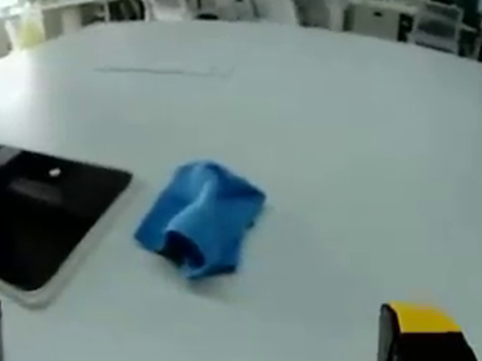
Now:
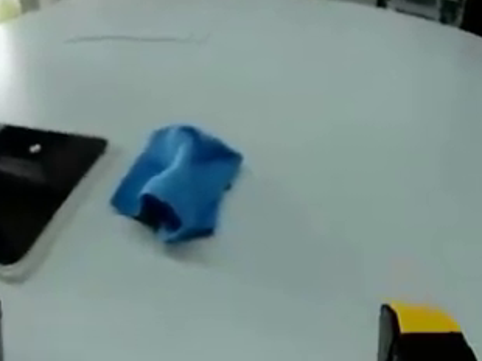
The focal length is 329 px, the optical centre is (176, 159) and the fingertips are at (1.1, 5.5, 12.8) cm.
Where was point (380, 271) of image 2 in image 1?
[392, 297]
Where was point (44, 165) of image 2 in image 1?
[63, 189]
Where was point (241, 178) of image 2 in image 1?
[264, 216]
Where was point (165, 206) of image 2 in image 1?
[189, 242]
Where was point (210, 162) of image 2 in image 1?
[235, 199]
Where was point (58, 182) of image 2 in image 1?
[79, 209]
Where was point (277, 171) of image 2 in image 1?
[299, 209]
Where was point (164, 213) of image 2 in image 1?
[187, 249]
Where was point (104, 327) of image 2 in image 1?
[124, 357]
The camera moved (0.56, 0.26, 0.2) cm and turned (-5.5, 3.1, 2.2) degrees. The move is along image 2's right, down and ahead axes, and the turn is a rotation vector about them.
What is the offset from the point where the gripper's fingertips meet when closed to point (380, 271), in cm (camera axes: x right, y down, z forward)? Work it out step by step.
Match in image 1: (392, 297)
Lens distortion: too large to triangulate
Depth by eye ≈ 18.1 cm
Right of the camera ≈ 13.7 cm
Down from the camera ≈ 7.5 cm
From the fingertips = (right, down, depth) − fingertips = (13.7, 7.5, 18.1) − (1.1, 5.5, 12.8) = (12.6, 2.0, 5.3) cm
Between the fingers? no
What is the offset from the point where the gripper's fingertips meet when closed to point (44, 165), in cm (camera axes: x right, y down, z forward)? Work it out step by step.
Match in image 1: (63, 189)
Lens distortion: small
With the camera's turn undone = (63, 189) rotated by (5.5, -3.1, -2.2) degrees = (44, 162)
Shift in y = 162 − 165 = -3 px, too small to triangulate
Depth by eye ≈ 29.0 cm
Right of the camera ≈ -12.3 cm
Down from the camera ≈ 0.6 cm
From the fingertips = (right, down, depth) − fingertips = (-12.3, 0.6, 29.0) − (1.1, 5.5, 12.8) = (-13.4, -4.9, 16.2) cm
Between the fingers? no
